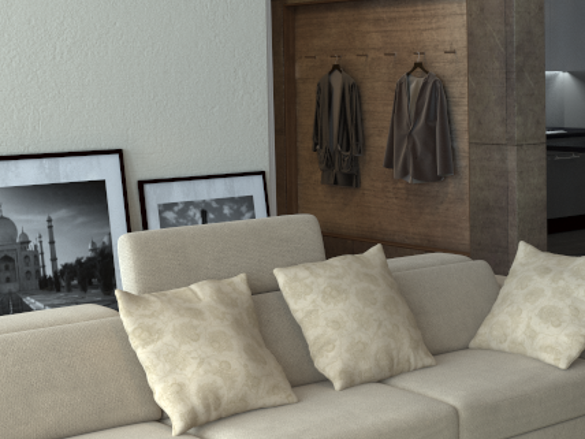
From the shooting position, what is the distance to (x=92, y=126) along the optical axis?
558cm

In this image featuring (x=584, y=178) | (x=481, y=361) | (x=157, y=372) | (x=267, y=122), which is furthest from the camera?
(x=584, y=178)

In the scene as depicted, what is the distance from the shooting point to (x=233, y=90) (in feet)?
19.7

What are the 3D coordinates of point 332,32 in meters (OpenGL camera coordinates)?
(0.29, 1.35, -8.71)

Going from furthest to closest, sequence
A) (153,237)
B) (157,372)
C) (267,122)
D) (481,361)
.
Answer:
(267,122), (481,361), (153,237), (157,372)

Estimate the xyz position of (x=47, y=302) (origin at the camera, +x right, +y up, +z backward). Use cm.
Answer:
(-104, -35, -540)

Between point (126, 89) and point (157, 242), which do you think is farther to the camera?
point (126, 89)

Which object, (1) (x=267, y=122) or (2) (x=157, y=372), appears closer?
(2) (x=157, y=372)

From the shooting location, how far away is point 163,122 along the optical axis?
5.79 metres

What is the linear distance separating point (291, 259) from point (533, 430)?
3.44ft

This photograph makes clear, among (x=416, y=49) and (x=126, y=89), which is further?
(x=416, y=49)

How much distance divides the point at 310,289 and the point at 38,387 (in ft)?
3.26

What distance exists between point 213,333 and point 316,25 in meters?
5.25

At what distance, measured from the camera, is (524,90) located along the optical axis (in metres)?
7.18

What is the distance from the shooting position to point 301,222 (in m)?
4.49

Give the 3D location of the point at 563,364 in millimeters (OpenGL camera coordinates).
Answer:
(979, -525, -4357)

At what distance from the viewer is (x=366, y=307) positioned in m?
4.30

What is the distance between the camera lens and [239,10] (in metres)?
5.98

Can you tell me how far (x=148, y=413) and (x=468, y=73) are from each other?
415 cm

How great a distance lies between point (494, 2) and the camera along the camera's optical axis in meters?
7.21

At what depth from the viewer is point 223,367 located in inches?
153

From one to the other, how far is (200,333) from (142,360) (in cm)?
20

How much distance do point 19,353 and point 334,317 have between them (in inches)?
41.7
